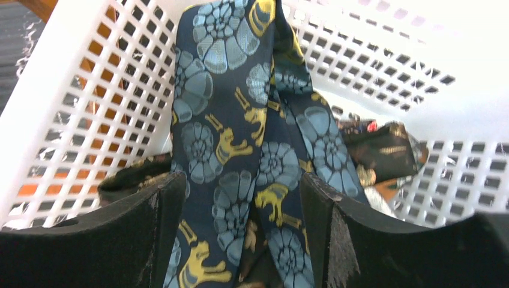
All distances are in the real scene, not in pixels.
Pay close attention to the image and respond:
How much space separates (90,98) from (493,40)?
220 millimetres

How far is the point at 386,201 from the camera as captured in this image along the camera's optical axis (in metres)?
0.20

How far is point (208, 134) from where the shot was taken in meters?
0.17

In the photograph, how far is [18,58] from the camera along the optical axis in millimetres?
229

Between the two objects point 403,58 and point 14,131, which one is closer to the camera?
point 14,131

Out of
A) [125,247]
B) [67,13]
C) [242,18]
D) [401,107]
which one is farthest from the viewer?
[401,107]

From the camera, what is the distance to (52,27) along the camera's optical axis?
11.9cm

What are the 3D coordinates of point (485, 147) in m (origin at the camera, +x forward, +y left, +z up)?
(0.161, -0.144, 0.000)

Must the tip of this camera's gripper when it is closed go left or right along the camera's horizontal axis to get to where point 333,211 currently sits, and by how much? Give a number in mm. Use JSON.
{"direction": "right", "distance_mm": 35}

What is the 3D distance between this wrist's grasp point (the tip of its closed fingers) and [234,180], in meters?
0.02

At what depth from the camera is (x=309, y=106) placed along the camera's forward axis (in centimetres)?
18.6

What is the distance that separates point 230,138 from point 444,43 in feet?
0.45

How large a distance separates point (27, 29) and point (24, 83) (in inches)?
6.39

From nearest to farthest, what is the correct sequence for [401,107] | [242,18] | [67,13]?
1. [67,13]
2. [242,18]
3. [401,107]

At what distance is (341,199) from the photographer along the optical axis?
0.10m

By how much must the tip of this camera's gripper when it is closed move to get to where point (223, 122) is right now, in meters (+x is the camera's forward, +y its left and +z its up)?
(0.020, 0.013, 0.034)

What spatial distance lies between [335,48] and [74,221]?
0.588 feet

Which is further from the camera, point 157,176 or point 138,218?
point 157,176

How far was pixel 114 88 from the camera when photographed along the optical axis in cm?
15.9

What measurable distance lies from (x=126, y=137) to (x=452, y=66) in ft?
0.72

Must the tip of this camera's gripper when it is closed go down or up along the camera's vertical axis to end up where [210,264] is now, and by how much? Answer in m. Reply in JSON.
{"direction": "down", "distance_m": 0.062}

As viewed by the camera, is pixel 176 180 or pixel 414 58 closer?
pixel 176 180

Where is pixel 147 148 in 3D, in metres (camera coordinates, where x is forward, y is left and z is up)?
(0.206, 0.086, -0.001)

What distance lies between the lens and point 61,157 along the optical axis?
14.4 centimetres

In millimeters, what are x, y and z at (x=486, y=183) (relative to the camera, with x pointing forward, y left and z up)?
(153, -138, -22)

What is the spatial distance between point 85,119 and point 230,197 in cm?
9.9

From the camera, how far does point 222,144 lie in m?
0.17
